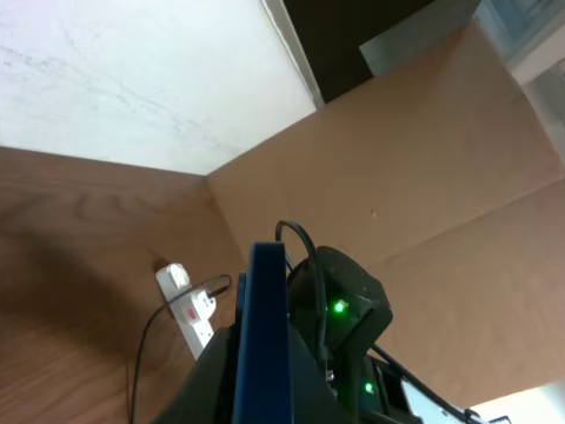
is point (557, 21) behind point (293, 77) depth-wise
Return a boolean. true
What is the direct line distance between point (197, 18) and point (80, 256) (m)? No need to be exact. Just about 0.33m.
What's the camera's distance to point (197, 18) (m)? No need to be exact. 0.41m.
how far between point (241, 60) and point (557, 21)
(Unit: m) No need to be exact. Close to 2.74m.
is point (31, 283) further away than 0.9m from cam
Return a boolean. false
Is the distance from the camera to point (492, 224) greater than the distance to point (80, 256)? Return a boolean. true
